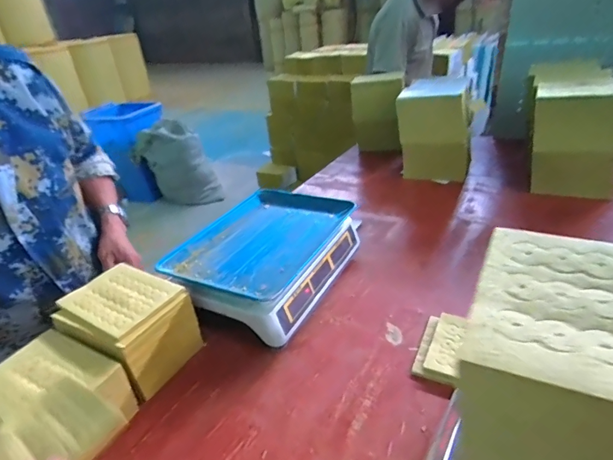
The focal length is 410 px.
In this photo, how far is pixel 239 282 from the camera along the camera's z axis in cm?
63.4

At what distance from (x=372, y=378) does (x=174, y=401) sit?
0.918 feet

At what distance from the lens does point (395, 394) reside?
0.542m

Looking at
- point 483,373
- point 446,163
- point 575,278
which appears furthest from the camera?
point 446,163

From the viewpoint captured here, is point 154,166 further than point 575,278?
Yes

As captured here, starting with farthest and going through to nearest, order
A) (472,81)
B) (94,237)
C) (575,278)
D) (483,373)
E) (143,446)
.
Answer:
(472,81) > (94,237) > (143,446) > (575,278) > (483,373)

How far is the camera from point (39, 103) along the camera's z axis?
26.99 inches

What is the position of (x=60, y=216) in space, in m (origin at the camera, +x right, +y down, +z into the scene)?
(-0.433, -0.024, 0.719)

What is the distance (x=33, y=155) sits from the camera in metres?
0.665

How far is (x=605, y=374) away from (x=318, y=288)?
0.530 meters

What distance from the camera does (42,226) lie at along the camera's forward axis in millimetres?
693

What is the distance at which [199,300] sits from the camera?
647 millimetres

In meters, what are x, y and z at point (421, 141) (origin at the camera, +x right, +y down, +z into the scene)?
(0.293, -0.225, 1.039)

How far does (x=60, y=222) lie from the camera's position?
2.361 ft

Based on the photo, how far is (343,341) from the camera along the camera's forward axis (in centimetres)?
63.8

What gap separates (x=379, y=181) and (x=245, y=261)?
2.019ft

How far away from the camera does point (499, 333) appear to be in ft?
0.646

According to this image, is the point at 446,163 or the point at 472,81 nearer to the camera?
the point at 446,163

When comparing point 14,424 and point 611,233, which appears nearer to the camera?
point 14,424

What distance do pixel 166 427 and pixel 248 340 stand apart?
169 mm

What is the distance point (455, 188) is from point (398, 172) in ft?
0.515

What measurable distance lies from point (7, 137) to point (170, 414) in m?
0.489

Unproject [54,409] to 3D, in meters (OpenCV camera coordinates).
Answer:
(-0.262, 0.187, 0.425)
